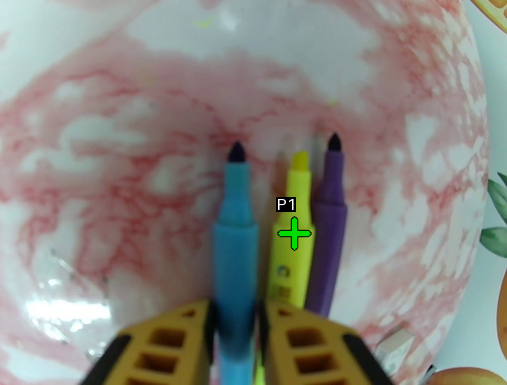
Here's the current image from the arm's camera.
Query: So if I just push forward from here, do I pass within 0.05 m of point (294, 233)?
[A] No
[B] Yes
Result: B
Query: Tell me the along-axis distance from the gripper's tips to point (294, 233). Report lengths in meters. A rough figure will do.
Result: 0.01 m
